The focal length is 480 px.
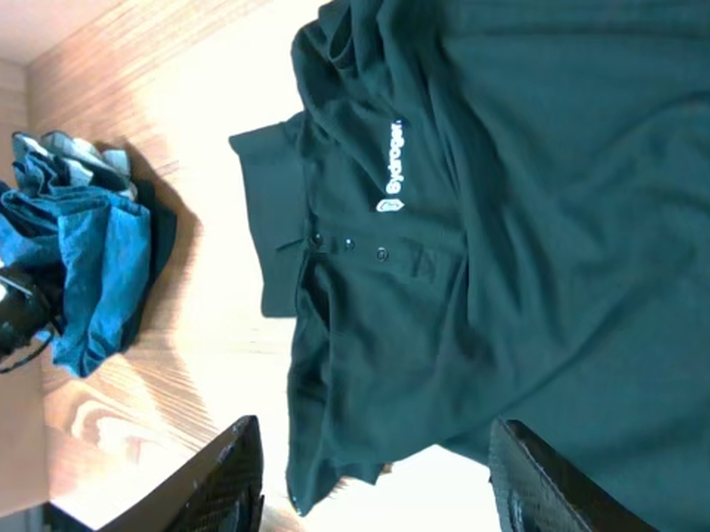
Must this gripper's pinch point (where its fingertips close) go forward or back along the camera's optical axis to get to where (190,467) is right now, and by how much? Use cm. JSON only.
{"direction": "back", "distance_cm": 2.3}

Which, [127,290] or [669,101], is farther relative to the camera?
[127,290]

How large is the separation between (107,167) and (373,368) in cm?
41.9

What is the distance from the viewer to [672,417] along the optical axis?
288 mm

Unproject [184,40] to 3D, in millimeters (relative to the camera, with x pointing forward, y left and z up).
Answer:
(585, 203, 270)

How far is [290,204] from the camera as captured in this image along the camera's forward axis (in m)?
0.483

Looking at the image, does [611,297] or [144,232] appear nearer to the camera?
[611,297]

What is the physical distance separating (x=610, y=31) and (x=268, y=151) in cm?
32.2

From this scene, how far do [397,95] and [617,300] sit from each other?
220mm

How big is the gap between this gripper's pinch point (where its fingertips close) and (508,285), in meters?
0.274

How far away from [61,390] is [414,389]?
2.338 ft

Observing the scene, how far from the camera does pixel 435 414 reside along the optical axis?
373mm

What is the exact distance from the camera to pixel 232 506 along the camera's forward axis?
7.8 centimetres

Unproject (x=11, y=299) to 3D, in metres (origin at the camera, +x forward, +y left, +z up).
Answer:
(0.570, 0.391, -0.038)

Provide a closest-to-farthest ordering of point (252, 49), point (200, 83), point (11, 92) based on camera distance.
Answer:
point (252, 49) → point (200, 83) → point (11, 92)

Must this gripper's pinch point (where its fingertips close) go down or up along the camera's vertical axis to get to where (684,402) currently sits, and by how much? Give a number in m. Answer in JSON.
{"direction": "down", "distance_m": 0.051}

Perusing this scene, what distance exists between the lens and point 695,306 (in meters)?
0.278

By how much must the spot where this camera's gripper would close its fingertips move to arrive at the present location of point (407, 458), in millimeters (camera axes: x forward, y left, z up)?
(317, -39, -132)

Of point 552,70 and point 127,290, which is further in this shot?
point 127,290

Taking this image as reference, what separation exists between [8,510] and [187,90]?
800mm

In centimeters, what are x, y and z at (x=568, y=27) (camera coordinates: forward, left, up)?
(31.7, -14.7, 16.4)

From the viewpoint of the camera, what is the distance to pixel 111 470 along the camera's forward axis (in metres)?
0.740

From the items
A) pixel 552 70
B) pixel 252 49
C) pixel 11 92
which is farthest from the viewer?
pixel 11 92

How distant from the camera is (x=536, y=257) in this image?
1.100ft

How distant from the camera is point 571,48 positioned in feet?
1.035

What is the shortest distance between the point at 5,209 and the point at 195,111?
240 millimetres

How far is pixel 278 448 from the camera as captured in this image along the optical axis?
1.675 feet
